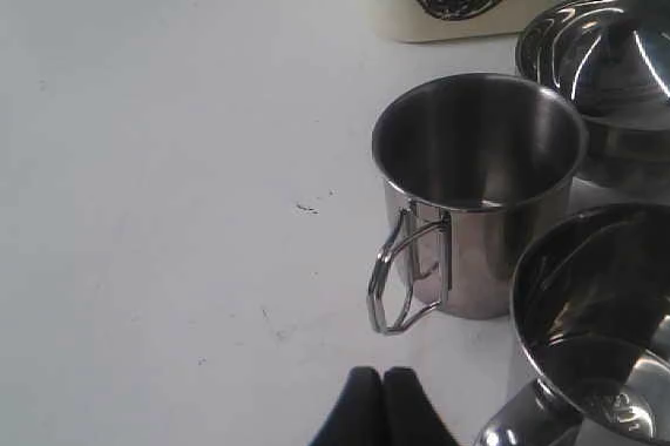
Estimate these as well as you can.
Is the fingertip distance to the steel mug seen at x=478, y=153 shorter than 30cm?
Yes
